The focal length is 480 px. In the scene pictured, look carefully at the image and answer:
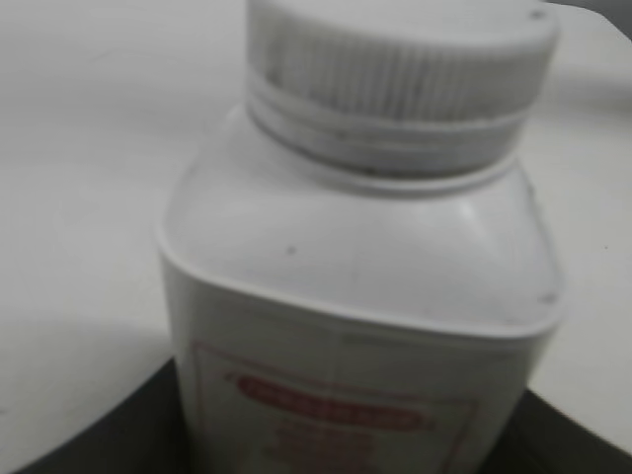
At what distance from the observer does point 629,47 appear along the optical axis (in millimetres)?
471

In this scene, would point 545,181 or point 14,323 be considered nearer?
point 14,323

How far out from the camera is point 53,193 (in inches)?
8.69

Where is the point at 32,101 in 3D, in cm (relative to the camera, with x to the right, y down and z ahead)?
(-16.3, -6.8, 28.1)

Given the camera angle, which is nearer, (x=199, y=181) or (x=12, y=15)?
(x=199, y=181)

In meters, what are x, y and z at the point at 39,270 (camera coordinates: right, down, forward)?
(-0.104, 0.019, 0.184)

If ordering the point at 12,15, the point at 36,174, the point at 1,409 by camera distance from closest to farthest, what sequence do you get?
the point at 1,409 → the point at 36,174 → the point at 12,15

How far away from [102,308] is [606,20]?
0.64 m

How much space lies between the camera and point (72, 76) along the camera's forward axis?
0.31 m

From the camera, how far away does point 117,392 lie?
150 mm

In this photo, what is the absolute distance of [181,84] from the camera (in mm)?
318

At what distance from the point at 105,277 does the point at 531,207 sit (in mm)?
202

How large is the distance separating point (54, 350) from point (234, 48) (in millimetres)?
278

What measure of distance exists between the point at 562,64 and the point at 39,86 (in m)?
0.40

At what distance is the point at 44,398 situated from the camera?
0.15 m

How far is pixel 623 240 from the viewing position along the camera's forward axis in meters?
0.23

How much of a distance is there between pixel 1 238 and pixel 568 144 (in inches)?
12.20

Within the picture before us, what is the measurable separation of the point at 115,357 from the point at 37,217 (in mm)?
84

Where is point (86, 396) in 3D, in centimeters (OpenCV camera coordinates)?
(-6.9, 5.3, 14.8)

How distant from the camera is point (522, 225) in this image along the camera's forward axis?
0.24m

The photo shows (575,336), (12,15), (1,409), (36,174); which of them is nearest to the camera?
(1,409)

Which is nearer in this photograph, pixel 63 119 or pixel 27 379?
pixel 27 379

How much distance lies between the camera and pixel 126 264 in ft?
0.63
